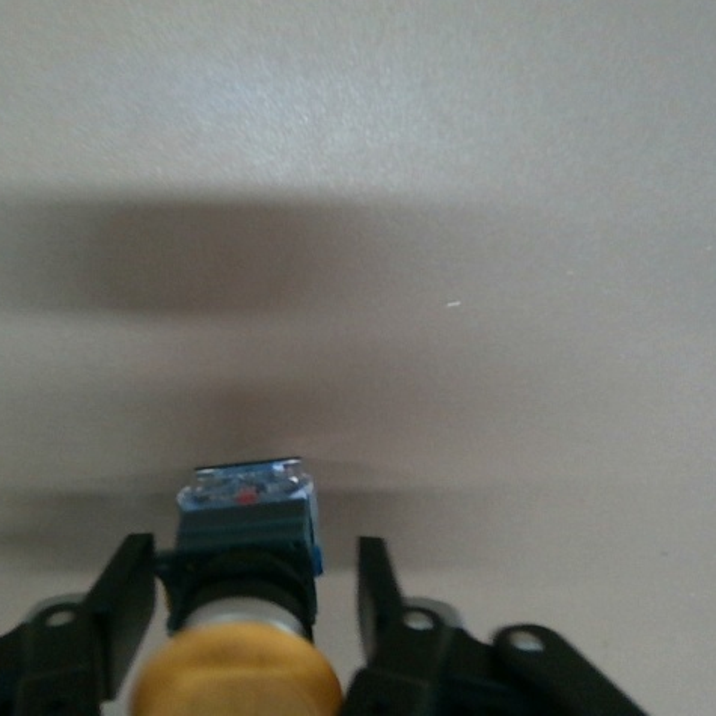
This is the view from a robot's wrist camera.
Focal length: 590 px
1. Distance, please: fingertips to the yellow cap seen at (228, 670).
Approximately 0.07 meters.
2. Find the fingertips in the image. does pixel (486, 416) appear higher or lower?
Higher.
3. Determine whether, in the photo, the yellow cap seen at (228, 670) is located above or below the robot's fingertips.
Below.
